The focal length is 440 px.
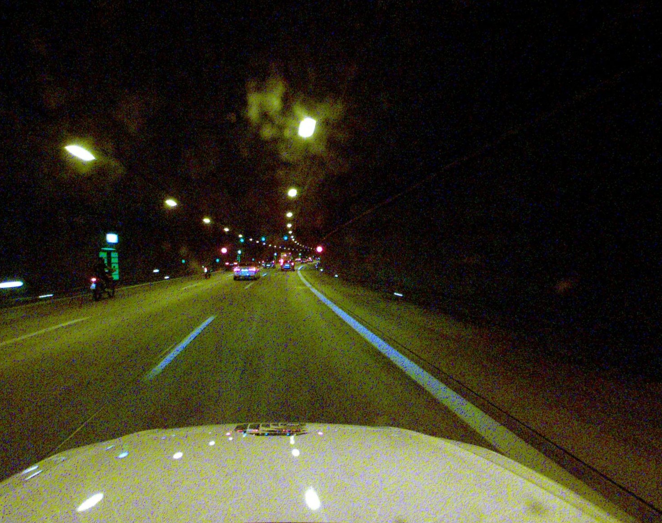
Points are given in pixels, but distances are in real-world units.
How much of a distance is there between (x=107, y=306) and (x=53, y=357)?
835cm

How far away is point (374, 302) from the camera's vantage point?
15640mm

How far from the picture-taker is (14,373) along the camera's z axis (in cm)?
553

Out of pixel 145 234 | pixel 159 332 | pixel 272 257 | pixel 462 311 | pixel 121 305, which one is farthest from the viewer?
pixel 272 257

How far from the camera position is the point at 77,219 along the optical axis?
21.0 meters

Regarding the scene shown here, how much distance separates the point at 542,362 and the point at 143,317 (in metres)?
9.28

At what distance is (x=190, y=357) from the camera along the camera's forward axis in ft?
21.7

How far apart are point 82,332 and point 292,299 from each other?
8882 mm

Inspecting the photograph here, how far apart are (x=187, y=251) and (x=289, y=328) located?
40.5m

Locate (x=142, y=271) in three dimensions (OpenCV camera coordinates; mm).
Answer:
(-14508, 720, 31825)

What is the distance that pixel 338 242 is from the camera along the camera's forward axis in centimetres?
4182

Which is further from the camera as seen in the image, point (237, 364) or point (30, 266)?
point (30, 266)

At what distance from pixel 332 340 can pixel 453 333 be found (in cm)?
258

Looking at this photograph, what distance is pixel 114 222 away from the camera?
26.8 metres

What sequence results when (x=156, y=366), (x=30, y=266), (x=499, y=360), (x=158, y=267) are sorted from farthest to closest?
(x=158, y=267)
(x=30, y=266)
(x=499, y=360)
(x=156, y=366)

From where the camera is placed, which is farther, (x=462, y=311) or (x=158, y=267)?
(x=158, y=267)

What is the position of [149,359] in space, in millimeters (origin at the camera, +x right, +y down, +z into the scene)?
(-2842, 1513, 6501)

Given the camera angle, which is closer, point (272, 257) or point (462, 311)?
point (462, 311)

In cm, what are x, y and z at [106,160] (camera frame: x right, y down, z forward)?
(-739, -330, 1340)

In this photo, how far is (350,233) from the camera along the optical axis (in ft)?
111

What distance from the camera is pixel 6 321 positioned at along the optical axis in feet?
34.1

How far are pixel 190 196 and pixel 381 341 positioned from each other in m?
16.9

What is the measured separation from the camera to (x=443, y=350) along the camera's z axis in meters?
7.57
